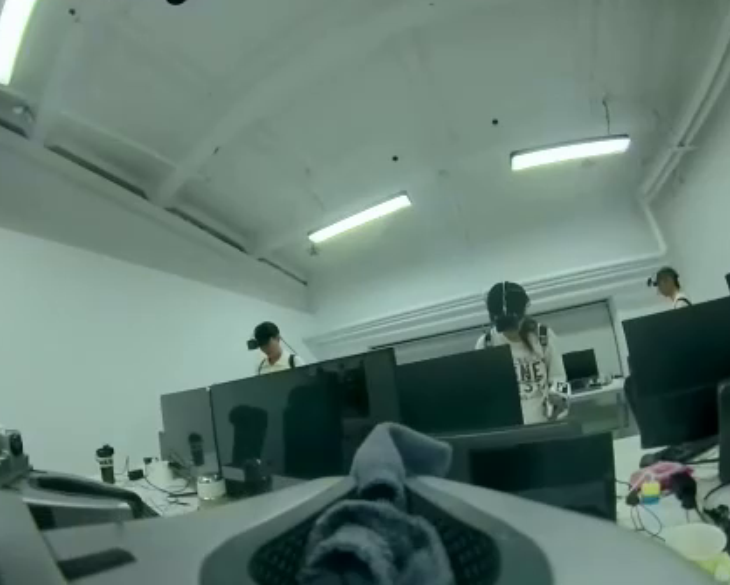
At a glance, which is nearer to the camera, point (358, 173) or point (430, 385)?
point (430, 385)

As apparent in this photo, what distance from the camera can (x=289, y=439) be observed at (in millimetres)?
535

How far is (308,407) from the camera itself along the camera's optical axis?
0.527 meters

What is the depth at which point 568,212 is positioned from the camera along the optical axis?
2974 mm

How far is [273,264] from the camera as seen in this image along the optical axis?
13.527 ft

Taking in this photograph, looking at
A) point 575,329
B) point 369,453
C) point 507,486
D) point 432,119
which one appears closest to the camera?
point 369,453

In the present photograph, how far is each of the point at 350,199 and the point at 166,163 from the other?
2.087m

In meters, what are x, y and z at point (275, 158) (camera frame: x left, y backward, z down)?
(0.929, -2.634, -1.421)

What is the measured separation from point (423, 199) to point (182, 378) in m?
3.447

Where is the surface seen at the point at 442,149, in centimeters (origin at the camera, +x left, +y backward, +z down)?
(-80.2, -267.0, -155.5)

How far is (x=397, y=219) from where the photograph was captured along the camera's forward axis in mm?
3621

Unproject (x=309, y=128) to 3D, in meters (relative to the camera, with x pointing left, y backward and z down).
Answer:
(0.522, -2.377, -1.572)

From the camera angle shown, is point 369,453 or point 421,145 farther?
point 421,145

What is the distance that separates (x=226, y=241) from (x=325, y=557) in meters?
3.947

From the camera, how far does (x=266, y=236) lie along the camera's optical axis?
374.7cm

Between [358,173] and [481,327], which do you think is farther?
[481,327]

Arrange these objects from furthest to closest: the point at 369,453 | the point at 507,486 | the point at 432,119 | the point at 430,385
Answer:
the point at 432,119 → the point at 430,385 → the point at 507,486 → the point at 369,453

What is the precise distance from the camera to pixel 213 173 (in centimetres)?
266.6

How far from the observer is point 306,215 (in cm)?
348.9

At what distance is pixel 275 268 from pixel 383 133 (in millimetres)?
2567

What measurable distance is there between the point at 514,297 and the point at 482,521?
122.6cm

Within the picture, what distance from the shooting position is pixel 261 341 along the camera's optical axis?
5.849ft

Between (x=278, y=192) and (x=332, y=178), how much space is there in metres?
0.670
